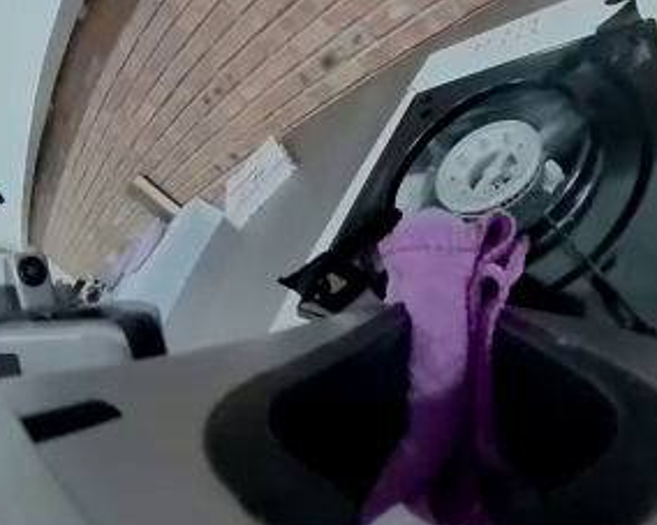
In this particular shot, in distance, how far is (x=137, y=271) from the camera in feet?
4.673

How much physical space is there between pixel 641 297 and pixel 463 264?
6.3 cm

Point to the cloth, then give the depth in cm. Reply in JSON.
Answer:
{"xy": [447, 350], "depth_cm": 10.1}

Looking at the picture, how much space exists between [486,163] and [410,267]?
0.118 meters

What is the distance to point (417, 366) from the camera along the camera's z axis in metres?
0.109

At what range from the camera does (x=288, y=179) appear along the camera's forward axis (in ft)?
2.318

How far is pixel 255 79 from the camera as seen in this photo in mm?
859

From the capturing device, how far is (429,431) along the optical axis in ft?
0.378

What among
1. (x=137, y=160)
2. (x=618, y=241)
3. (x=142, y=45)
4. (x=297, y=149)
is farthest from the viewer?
(x=137, y=160)

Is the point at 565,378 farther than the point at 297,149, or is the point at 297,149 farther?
the point at 297,149

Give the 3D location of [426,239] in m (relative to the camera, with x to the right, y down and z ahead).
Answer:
(0.029, -0.006, 0.103)

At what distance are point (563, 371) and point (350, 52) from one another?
79.8 cm

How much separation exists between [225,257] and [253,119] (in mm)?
477

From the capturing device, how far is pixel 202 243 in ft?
4.550

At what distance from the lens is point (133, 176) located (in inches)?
58.80

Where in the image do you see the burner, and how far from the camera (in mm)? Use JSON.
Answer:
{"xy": [496, 165], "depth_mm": 178}

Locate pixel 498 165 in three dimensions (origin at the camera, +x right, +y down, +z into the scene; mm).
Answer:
(95, -52, 176)

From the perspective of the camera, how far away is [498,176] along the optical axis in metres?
0.171

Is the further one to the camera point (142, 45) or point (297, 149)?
point (142, 45)
